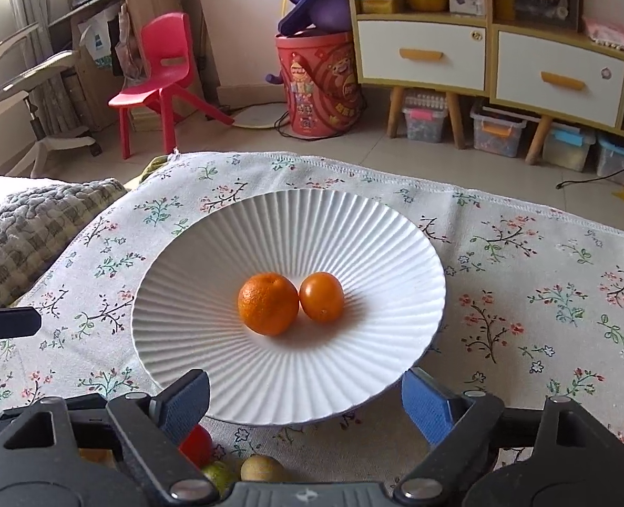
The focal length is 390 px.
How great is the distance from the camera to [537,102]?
870 mm

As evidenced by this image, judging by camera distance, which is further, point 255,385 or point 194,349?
point 194,349

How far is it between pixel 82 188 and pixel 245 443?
0.412 metres

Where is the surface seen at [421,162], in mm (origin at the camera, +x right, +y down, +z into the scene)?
(314, -263, 1075)

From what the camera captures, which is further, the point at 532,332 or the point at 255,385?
the point at 532,332

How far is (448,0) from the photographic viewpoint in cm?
92.9

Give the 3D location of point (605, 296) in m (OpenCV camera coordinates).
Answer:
(0.244, 0.031, 0.257)

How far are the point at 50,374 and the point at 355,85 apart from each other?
1.189 metres

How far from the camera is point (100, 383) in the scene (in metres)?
0.248

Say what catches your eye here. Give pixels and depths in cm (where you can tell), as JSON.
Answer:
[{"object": "small brownish fruit", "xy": [263, 469], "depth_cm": 17.7}, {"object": "flowered tablecloth", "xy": [571, 305], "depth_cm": 25.6}, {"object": "white ribbed plate", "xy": [361, 237], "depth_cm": 29.8}, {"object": "green fruit", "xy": [217, 474]}]

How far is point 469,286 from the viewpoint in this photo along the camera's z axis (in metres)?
0.281

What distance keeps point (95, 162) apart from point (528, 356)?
5.547ft

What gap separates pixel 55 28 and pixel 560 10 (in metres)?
2.181

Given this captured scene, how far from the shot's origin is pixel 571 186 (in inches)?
36.50

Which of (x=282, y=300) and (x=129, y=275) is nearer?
(x=282, y=300)

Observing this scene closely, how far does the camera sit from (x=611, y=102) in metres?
0.742

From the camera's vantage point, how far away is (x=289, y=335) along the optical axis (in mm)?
262

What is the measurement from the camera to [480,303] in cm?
26.7
